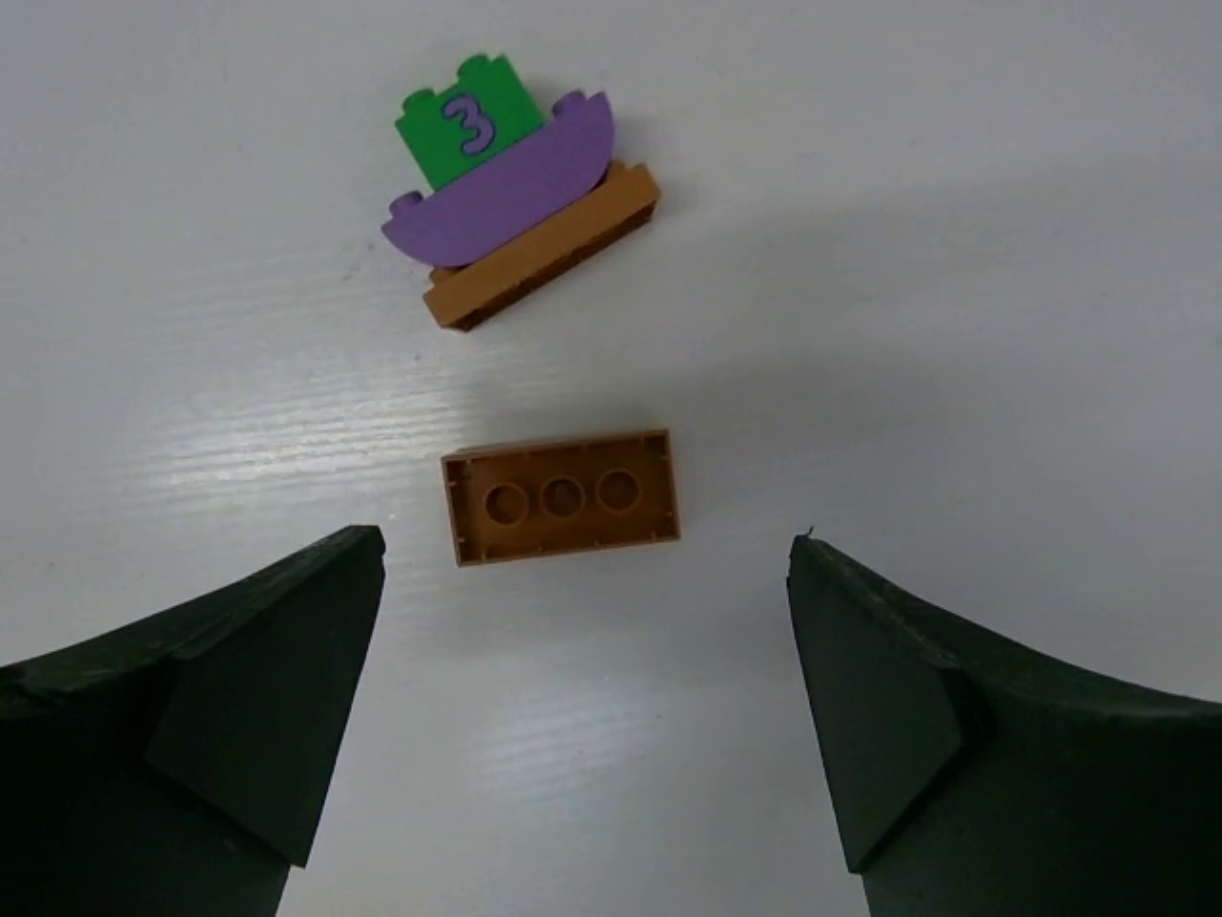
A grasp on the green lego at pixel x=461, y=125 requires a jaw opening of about 2.0cm.
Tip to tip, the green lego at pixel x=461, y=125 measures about 3.1cm.
